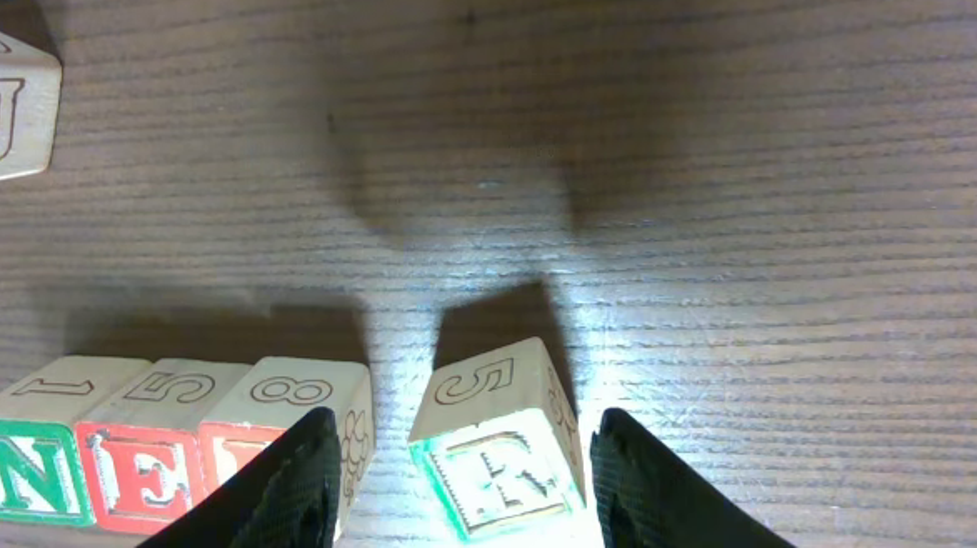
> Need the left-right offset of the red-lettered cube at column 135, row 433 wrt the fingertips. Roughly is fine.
left 7 cm
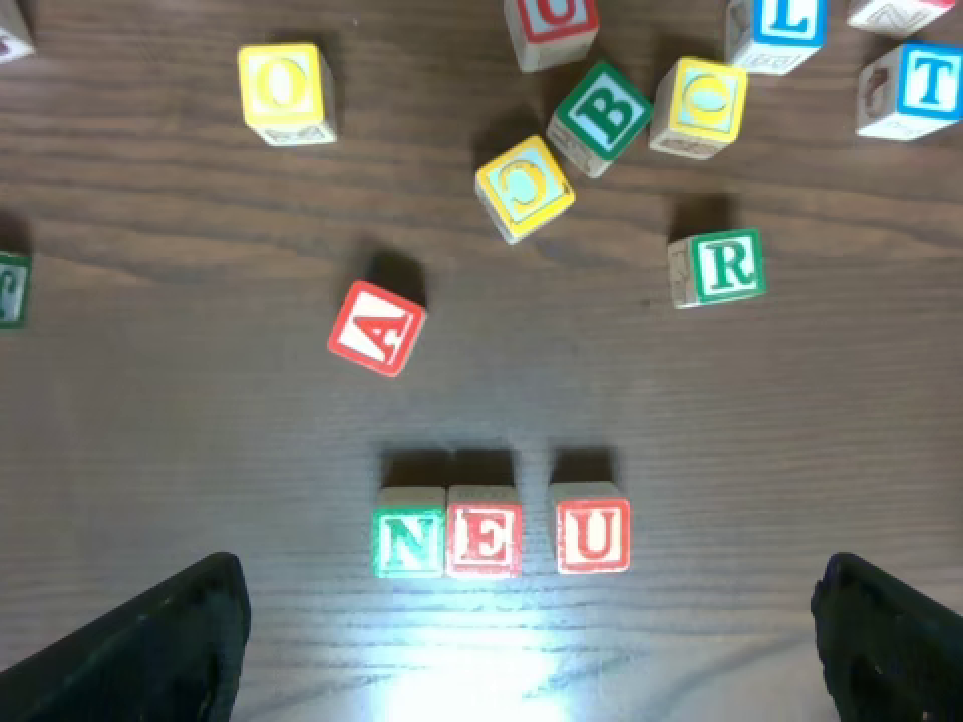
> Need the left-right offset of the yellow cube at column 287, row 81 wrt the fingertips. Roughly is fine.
left 9 cm
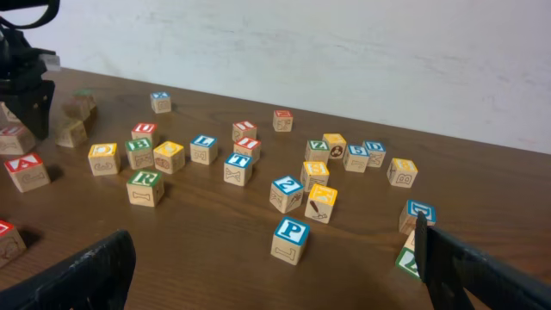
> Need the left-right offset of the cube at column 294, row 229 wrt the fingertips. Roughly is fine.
right 2 cm
